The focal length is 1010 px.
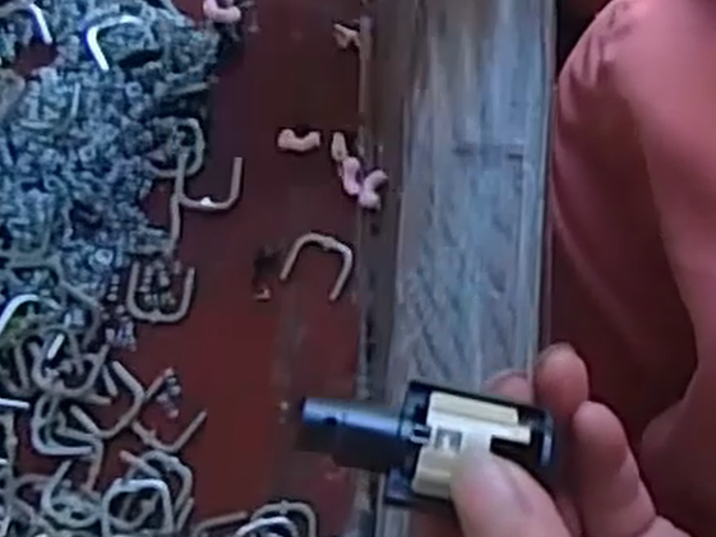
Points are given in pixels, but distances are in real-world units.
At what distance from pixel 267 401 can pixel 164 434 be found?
30mm

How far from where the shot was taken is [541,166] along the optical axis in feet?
0.921

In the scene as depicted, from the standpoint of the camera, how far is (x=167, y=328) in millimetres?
306

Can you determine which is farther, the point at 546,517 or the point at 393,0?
the point at 393,0

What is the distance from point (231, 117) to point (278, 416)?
0.296ft

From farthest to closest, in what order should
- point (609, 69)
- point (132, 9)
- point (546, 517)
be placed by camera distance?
1. point (609, 69)
2. point (132, 9)
3. point (546, 517)

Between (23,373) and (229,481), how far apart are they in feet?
0.219

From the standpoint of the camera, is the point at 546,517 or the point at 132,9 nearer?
the point at 546,517

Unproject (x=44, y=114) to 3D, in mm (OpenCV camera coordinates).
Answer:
(-90, -46, 313)

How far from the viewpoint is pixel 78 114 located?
311 millimetres

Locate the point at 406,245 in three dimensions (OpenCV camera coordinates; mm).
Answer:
(14, -6, 283)

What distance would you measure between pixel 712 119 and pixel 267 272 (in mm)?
151

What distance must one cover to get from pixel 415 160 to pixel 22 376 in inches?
5.04

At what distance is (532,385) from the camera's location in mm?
219

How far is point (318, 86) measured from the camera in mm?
311

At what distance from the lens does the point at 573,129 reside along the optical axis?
42.7 centimetres

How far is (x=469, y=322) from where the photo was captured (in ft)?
0.906

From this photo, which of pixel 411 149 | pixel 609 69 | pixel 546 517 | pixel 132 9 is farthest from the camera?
pixel 609 69

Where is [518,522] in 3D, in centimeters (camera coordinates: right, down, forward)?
(3.0, 4.8, 19.0)

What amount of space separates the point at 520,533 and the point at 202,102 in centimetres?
17.9

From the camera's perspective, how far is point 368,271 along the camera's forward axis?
0.299 metres

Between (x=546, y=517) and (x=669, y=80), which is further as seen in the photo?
(x=669, y=80)

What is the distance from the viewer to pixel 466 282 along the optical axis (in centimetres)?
27.9
